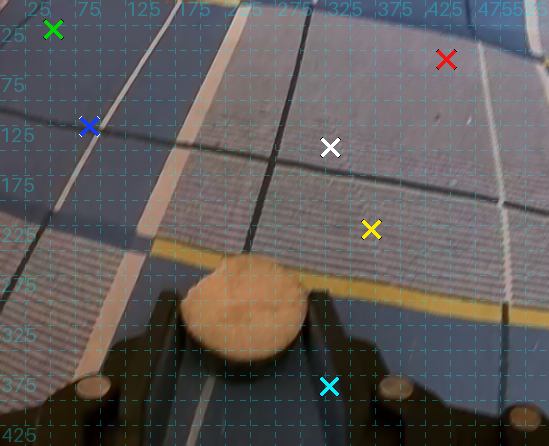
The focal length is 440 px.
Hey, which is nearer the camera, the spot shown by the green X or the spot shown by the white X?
spot shown by the white X
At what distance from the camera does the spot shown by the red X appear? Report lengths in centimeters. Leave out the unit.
20.5
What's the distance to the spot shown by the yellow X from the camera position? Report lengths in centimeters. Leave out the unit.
15.6
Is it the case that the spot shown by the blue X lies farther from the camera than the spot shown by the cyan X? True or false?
True.
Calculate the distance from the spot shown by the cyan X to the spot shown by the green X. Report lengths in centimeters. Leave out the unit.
24.4
